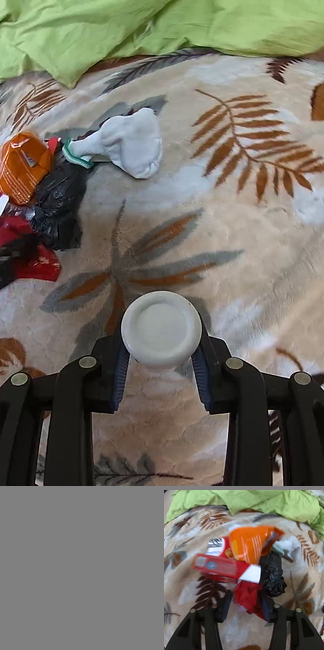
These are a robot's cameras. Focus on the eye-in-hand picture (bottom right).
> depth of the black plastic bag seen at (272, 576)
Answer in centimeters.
Roughly 11.2 cm.
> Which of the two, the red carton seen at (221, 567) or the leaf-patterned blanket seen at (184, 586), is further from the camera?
The leaf-patterned blanket.
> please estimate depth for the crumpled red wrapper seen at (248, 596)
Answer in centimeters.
Roughly 9.6 cm.
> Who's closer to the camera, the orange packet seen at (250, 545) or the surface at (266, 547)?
The orange packet seen at (250, 545).
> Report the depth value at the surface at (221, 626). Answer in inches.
Roughly 4.0 in.
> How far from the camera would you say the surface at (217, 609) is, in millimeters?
Roughly 71 mm.
